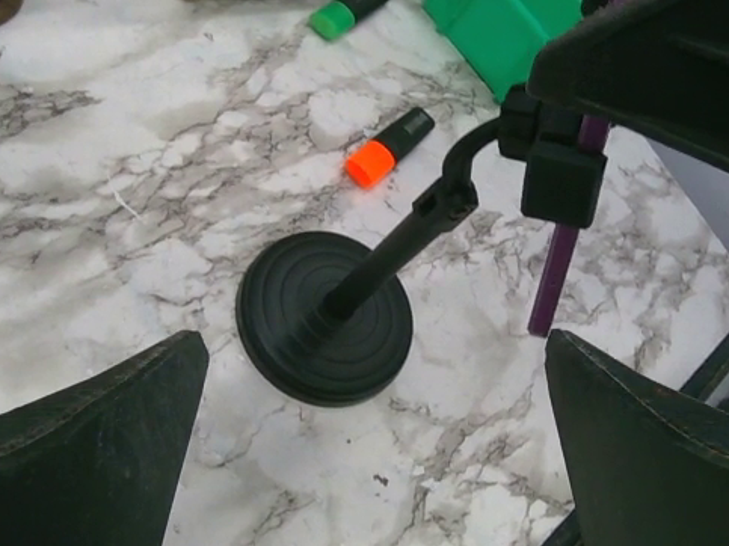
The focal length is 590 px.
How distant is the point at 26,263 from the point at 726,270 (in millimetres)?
648

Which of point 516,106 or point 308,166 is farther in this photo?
point 308,166

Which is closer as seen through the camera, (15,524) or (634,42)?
(15,524)

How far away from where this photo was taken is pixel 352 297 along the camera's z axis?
0.336 metres

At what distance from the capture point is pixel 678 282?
56.7cm

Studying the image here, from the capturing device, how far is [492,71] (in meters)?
0.551

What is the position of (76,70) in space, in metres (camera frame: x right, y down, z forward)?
(-0.178, -0.125, 0.373)

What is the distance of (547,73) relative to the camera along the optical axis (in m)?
0.153

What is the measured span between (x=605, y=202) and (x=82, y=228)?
0.463 meters

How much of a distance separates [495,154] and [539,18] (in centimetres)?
18.5

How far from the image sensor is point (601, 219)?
555mm

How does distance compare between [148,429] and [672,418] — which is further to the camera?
[148,429]

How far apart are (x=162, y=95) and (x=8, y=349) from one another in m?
0.188

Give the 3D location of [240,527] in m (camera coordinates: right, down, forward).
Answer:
(-0.061, 0.127, 0.299)

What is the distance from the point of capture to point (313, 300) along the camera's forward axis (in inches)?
13.93

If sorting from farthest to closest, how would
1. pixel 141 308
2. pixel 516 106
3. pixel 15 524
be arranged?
pixel 141 308, pixel 516 106, pixel 15 524

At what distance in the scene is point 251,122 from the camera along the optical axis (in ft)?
1.366

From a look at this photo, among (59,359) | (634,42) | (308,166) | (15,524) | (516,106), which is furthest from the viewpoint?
(308,166)

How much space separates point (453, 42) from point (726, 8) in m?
0.473

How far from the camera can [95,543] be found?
0.098 m

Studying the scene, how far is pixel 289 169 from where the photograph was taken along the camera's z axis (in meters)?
0.412

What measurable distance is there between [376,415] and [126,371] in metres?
0.258

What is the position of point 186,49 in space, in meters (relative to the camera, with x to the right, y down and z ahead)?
(-0.124, -0.157, 0.420)
